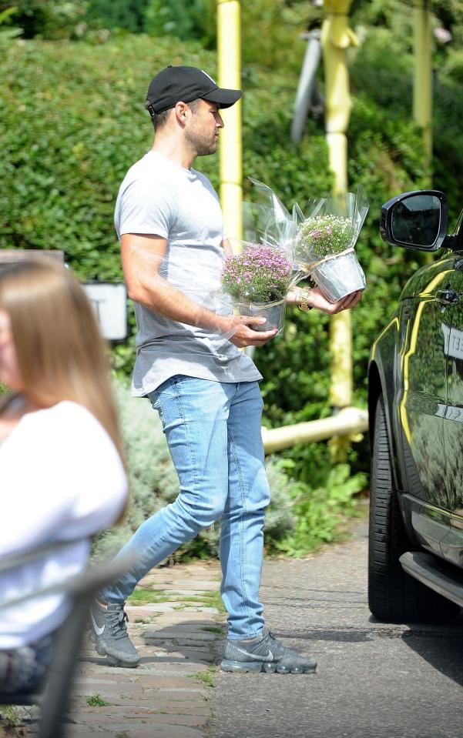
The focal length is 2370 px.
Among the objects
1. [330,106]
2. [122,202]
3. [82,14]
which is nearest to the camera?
[122,202]

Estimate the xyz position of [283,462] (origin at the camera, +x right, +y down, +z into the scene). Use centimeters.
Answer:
(31, 55, 1406)

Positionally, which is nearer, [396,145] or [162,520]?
[162,520]

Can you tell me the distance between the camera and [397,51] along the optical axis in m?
33.1

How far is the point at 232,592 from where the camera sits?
327 inches

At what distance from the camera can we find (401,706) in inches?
301

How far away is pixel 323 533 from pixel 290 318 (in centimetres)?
260

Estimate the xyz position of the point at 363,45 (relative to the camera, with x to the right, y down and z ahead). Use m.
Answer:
(1.65, -4.05, 29.66)

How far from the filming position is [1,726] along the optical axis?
6367 millimetres

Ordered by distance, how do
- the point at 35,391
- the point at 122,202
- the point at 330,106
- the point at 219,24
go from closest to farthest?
the point at 35,391, the point at 122,202, the point at 219,24, the point at 330,106

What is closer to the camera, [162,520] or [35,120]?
[162,520]

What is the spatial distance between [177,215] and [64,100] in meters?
7.57

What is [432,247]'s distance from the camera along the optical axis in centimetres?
854

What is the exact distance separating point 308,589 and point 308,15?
61.4 feet

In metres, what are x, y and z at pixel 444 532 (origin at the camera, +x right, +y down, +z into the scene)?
(0.71, 0.55, 7.95)

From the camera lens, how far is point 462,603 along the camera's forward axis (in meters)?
7.37

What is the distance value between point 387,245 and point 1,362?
12111mm

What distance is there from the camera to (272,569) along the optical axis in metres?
11.7

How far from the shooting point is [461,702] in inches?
305

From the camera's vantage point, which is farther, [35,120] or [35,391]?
[35,120]

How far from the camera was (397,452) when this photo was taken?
30.2 ft

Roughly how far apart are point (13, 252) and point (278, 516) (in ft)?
12.3

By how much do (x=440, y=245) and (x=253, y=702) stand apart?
6.19 ft
